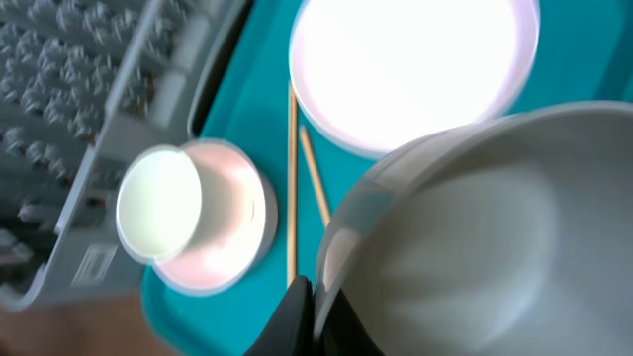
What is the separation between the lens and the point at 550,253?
12.4 cm

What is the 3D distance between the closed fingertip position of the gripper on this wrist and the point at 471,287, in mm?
76

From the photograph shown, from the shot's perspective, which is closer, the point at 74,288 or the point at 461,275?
the point at 461,275

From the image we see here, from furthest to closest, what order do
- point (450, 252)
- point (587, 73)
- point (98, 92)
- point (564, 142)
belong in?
point (98, 92), point (587, 73), point (450, 252), point (564, 142)

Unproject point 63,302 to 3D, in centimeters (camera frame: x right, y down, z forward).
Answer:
(-19.9, 10.0, 25.3)

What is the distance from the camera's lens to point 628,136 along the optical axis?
0.292 feet

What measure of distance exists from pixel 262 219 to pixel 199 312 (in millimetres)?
132

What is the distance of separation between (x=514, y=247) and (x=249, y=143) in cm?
23.4

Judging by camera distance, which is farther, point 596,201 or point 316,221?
point 316,221

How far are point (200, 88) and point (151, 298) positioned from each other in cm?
20.2

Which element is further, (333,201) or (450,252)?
(333,201)

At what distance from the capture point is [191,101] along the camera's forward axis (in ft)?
0.95

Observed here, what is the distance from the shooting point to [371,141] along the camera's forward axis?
0.25 m

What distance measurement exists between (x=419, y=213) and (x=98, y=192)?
0.24 meters

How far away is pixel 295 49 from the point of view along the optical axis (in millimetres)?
280

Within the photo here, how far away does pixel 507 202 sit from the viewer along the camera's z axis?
4.92 inches

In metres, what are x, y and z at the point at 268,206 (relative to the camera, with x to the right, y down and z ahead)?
(-0.035, 0.023, 0.249)

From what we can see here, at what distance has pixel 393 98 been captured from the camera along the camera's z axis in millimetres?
259

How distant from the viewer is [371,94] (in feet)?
0.87

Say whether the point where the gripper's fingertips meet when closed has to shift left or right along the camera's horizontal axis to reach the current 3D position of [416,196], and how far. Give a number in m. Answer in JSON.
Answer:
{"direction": "right", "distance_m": 0.040}

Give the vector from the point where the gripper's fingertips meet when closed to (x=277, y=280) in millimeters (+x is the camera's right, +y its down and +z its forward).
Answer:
(-31, 54, 181)

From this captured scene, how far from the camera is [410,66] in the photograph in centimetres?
25.8

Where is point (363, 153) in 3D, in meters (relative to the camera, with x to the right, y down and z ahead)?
(0.040, -0.018, 0.259)

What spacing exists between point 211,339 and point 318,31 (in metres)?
0.29

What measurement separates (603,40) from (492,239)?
0.653ft

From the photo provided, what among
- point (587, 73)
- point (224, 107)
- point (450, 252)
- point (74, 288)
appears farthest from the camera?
point (224, 107)

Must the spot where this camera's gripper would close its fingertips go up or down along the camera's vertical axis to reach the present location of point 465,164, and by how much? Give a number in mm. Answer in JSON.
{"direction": "up", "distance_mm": 39}
